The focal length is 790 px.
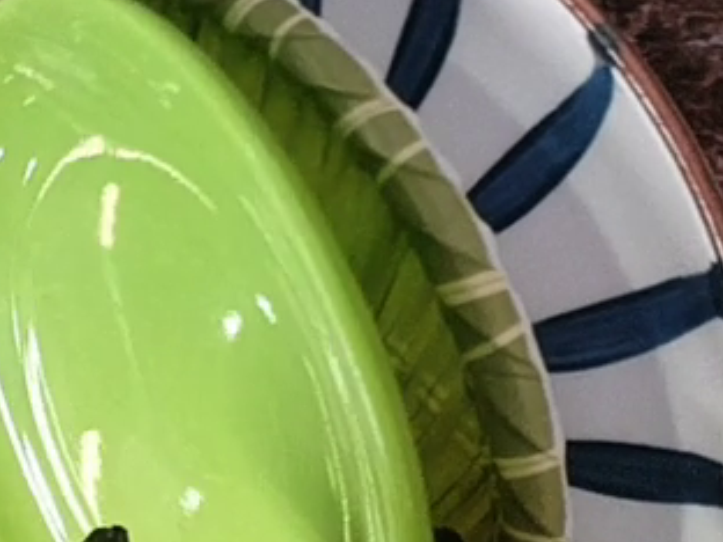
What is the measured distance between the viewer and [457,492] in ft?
0.294

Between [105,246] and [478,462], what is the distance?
84mm

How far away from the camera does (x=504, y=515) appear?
88 millimetres

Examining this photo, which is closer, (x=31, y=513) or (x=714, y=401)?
(x=714, y=401)

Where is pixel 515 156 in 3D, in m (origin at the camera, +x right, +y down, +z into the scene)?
(0.021, -0.015, 0.105)

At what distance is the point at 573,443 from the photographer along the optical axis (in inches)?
4.26

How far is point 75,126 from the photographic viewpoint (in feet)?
0.431

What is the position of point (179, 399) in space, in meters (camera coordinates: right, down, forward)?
(-0.032, 0.024, 0.140)

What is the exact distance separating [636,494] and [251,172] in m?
0.067

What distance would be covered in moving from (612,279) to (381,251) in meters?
0.032

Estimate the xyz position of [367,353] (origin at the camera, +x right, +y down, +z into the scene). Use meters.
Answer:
(0.001, 0.009, 0.083)

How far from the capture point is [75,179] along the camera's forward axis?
0.139 meters

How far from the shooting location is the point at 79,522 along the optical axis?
0.172 m

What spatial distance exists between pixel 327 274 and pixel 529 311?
0.036 meters

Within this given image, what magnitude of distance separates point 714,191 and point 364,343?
0.140 ft

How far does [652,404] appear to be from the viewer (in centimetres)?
9.9

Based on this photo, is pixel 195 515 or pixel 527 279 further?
pixel 195 515

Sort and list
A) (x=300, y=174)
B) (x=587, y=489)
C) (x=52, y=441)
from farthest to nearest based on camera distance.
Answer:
1. (x=52, y=441)
2. (x=587, y=489)
3. (x=300, y=174)

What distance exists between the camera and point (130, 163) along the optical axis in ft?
0.420

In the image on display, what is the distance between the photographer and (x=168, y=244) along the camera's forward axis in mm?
131

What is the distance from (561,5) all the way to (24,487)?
0.164 m

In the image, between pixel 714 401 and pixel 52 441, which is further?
pixel 52 441

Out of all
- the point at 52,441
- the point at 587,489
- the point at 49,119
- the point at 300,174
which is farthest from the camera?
the point at 52,441
